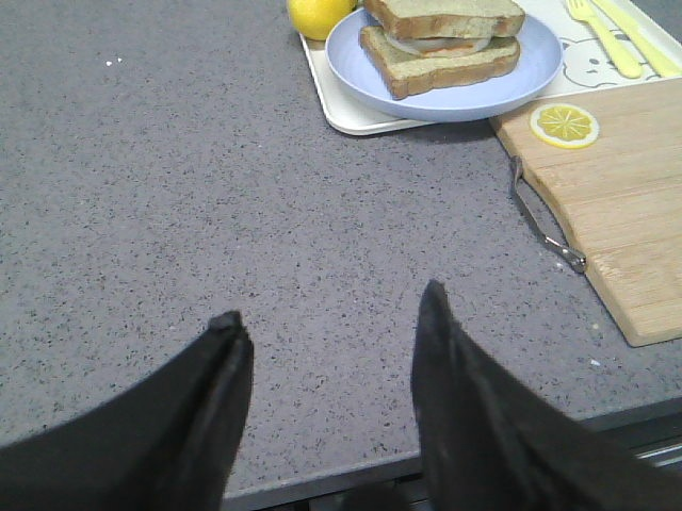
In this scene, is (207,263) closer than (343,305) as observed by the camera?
No

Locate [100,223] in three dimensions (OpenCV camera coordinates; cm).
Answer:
(-19.3, -0.7, 42.2)

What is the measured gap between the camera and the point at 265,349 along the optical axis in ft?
1.14

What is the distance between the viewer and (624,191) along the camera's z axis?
40.7 centimetres

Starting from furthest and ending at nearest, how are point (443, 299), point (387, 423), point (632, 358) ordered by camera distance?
point (632, 358) > point (387, 423) > point (443, 299)

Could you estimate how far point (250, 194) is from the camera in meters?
0.44

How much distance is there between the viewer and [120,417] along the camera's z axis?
0.241 ft

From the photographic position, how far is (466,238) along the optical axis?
402 millimetres

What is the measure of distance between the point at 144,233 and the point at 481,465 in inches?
14.83

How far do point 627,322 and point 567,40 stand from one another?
355 mm

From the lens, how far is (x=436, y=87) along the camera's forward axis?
1.616 feet

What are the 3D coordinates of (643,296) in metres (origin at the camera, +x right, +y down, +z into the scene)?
(0.198, 0.043, 0.347)

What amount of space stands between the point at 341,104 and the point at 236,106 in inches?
4.08

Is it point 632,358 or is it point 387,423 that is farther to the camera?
point 632,358

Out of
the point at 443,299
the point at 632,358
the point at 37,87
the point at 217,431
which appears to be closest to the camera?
the point at 217,431

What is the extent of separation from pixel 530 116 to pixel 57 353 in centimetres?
41.4

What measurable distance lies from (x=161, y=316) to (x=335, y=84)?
29.0 centimetres

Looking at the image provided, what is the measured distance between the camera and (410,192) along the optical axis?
1.428 feet

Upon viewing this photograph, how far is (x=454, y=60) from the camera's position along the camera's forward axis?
491mm

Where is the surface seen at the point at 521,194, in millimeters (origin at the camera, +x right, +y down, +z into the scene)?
(145, -30, 422)

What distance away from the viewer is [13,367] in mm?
342

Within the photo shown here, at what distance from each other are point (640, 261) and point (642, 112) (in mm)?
174

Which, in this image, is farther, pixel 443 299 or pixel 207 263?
pixel 207 263
